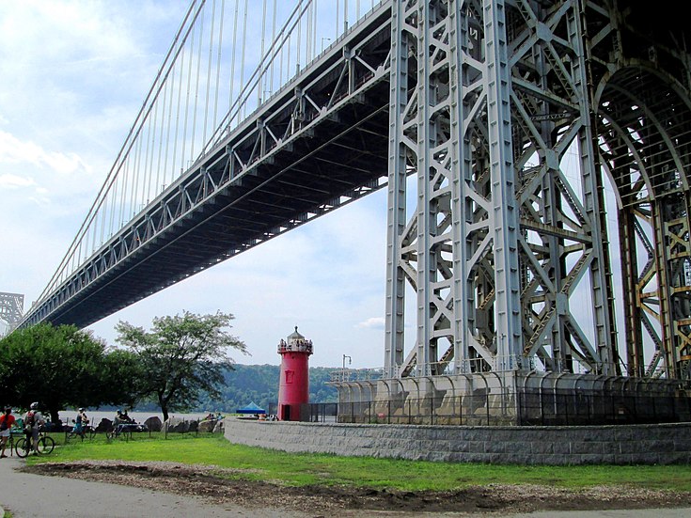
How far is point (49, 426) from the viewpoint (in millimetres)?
36747

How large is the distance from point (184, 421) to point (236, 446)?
14755 millimetres

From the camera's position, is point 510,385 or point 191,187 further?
point 191,187

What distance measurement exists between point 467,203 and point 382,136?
54.2 feet

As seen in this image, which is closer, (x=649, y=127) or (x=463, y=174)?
(x=463, y=174)

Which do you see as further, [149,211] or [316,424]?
[149,211]

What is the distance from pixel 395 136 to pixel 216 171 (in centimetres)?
2698

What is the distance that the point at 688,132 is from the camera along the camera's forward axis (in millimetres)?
34912

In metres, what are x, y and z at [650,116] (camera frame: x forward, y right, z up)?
(35.53, 15.96, 7.49)

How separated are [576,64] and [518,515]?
782 inches

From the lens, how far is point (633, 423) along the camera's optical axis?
19752 millimetres

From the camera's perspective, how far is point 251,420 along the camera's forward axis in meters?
25.2

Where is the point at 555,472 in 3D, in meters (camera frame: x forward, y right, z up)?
(15.23, 4.71, -4.79)

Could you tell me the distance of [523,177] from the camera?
83.9 ft

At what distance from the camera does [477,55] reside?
26.4 meters

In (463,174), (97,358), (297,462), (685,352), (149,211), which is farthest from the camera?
(149,211)

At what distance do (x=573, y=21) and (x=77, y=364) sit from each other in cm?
3692

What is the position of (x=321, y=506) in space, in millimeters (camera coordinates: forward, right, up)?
(11210, -405, -4091)

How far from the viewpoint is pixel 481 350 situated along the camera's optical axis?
20.7 m

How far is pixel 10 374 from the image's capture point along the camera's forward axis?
139 ft

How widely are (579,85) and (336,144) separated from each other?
641 inches

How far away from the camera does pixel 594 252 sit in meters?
23.6

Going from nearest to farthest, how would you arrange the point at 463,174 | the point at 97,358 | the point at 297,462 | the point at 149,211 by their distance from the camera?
the point at 297,462
the point at 463,174
the point at 97,358
the point at 149,211
